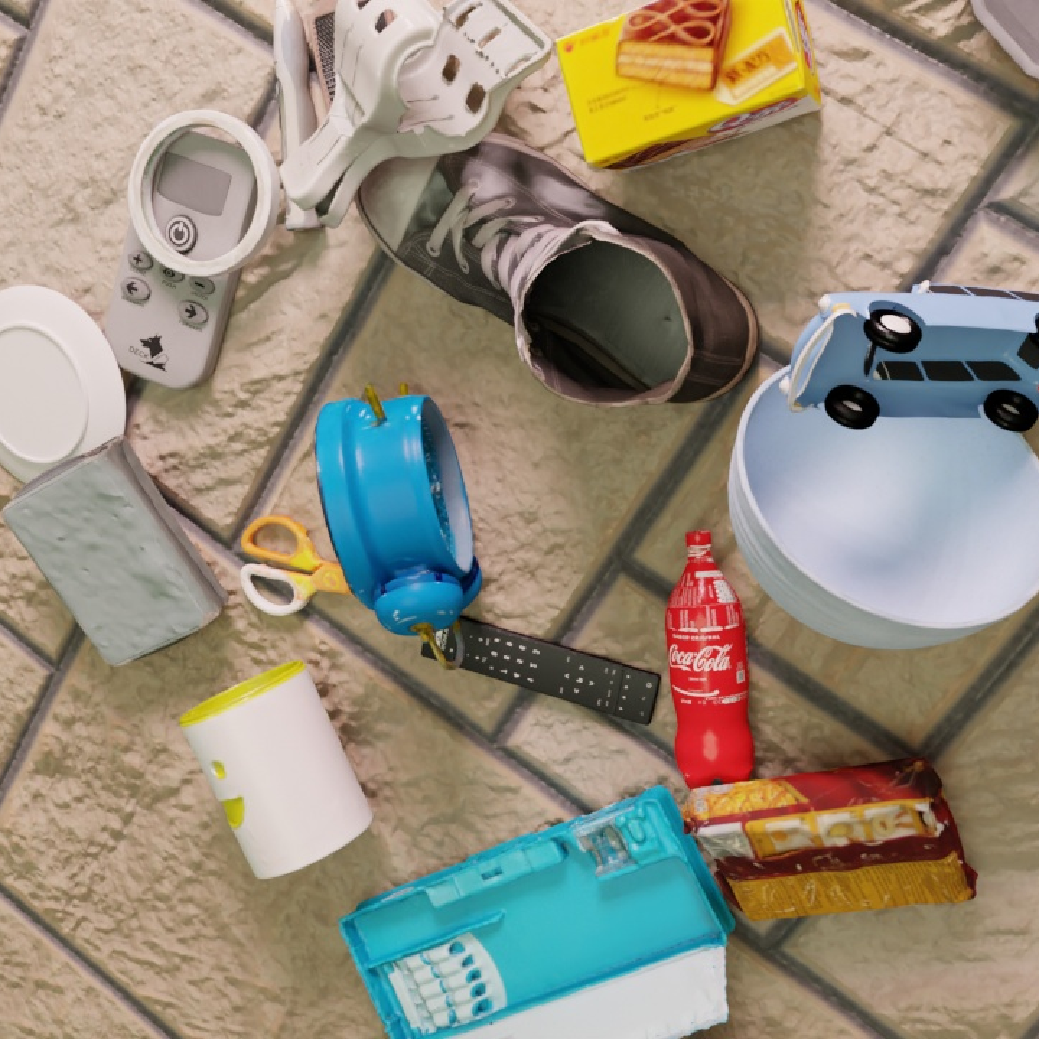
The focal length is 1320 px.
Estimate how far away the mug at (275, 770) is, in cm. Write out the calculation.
Endpoints: (237, 684), (324, 857)
Physical size ~ 11.7 cm
Apparent size = sqrt((324 - 237)**2 + (857 - 684)**2) = 194 px
Distance from the camera = focal length * physical size / apparent size = 1320 * 11.7 / 194 = 79.6 cm
